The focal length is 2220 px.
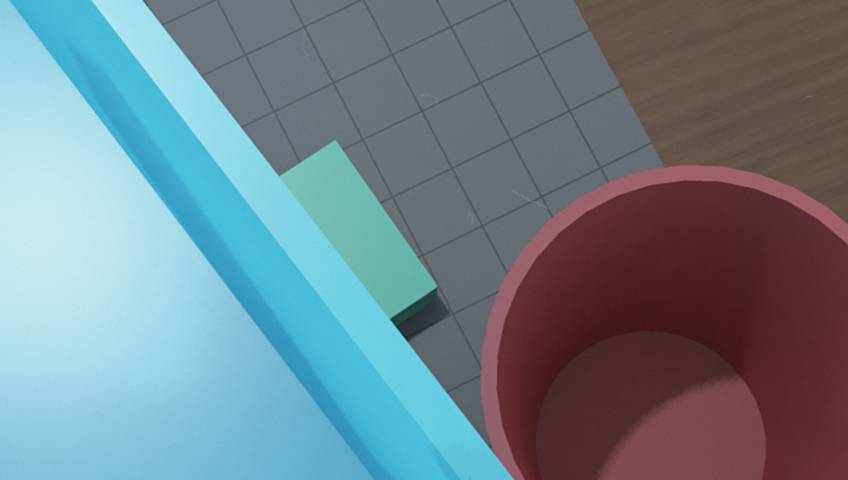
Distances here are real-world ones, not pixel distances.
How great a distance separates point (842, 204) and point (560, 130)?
0.954 m

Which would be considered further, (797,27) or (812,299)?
(797,27)

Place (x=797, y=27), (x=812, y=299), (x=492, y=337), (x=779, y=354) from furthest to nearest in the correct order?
(x=797, y=27) > (x=779, y=354) > (x=812, y=299) > (x=492, y=337)

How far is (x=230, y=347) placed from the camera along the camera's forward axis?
51.3cm

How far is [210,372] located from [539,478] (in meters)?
0.080

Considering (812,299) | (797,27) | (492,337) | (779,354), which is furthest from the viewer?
(797,27)

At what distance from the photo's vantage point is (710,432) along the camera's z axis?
0.509 m

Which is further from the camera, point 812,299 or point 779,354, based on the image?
point 779,354

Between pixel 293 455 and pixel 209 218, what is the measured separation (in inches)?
3.62

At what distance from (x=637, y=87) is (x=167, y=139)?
108.7cm

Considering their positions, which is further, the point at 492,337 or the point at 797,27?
the point at 797,27

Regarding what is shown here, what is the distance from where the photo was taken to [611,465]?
19.95 inches

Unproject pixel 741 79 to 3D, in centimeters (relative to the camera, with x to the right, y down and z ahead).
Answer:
(21.0, -10.6, 147.1)

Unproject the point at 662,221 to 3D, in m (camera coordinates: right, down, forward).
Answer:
(0.048, -0.004, 0.448)

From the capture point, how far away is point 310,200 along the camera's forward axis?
51.0cm

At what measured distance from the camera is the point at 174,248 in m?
0.518

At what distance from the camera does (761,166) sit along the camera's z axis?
1.457 m

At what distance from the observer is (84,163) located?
523 mm

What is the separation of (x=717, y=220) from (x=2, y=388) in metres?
0.173

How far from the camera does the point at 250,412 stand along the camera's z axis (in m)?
0.510

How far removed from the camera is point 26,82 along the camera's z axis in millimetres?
527

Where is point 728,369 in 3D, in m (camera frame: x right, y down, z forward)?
(0.070, 0.030, 0.512)

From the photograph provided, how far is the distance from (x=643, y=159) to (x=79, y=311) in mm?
137
